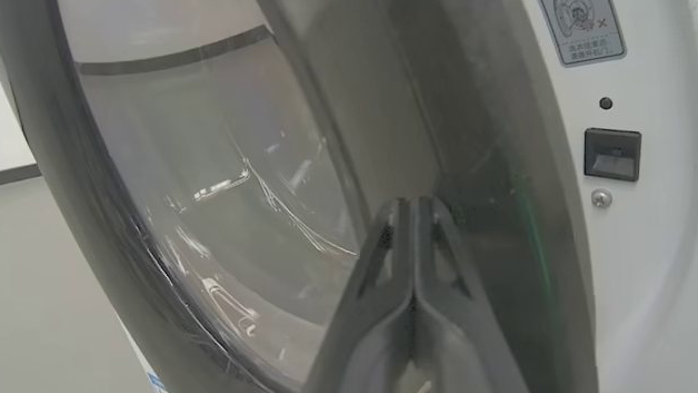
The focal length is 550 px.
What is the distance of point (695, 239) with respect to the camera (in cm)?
21.9

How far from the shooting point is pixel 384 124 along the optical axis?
0.120 metres

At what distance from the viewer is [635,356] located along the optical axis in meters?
0.261

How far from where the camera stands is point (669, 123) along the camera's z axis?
215 millimetres

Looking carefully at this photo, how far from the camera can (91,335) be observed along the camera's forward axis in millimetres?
1060

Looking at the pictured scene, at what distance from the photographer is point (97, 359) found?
3.265 ft

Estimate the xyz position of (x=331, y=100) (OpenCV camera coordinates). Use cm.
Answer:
(-0.4, -2.3, 13.0)

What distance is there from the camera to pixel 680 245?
229 mm

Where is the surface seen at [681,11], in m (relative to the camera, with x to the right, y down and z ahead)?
(0.125, -0.069, 0.190)

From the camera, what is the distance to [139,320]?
460mm
